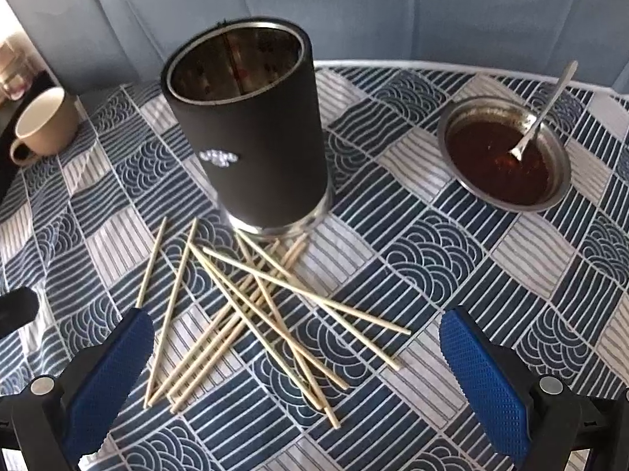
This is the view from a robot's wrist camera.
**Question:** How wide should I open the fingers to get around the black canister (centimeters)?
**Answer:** In reality, the black canister is 9.8 cm wide.

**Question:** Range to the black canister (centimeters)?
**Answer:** Relative to the camera, the black canister sits at a depth of 23.3 cm.

